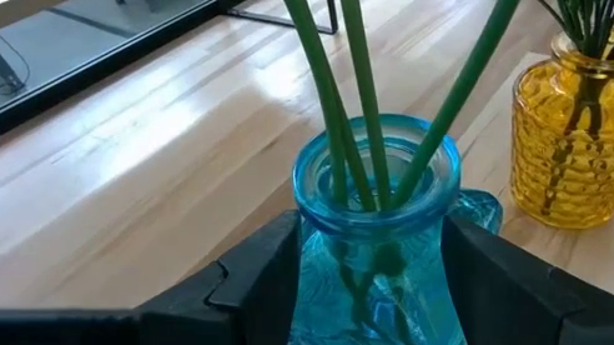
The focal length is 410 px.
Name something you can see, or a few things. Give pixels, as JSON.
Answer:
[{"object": "blue glass vase", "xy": [375, 246]}]

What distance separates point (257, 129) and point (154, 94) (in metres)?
0.15

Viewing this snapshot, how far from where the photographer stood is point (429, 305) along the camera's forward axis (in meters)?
0.12

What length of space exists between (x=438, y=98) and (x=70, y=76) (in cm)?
40.9

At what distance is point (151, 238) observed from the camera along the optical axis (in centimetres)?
28.7

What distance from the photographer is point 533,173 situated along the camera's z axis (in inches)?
8.42

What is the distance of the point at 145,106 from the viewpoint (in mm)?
425

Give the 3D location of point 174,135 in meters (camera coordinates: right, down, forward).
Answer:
(-0.119, -0.033, 0.375)

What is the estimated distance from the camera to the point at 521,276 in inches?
2.67

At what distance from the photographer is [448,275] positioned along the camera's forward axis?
0.10 m

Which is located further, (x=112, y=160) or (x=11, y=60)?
(x=11, y=60)

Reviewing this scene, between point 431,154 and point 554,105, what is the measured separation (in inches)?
4.86

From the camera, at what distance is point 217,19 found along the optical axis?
1.867ft

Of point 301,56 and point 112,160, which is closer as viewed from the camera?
point 112,160

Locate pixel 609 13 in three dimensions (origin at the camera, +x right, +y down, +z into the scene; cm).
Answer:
(13.5, -7.1, 16.7)

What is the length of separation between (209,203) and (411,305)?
0.697ft

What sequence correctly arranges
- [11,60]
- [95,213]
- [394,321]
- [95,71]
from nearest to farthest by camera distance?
[394,321] < [95,213] < [95,71] < [11,60]

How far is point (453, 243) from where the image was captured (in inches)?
3.73
